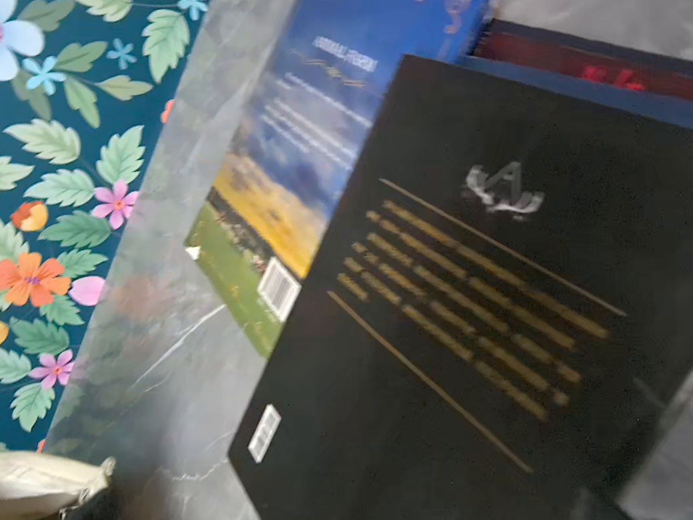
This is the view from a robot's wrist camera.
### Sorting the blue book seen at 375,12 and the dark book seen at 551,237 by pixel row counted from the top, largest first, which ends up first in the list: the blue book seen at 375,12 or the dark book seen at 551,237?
the dark book

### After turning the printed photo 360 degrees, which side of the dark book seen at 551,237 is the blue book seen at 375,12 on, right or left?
left

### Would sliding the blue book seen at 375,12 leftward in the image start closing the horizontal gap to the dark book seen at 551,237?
no

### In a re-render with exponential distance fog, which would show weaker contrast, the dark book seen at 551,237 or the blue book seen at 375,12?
the blue book

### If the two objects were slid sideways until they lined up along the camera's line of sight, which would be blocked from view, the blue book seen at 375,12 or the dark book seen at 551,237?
the blue book

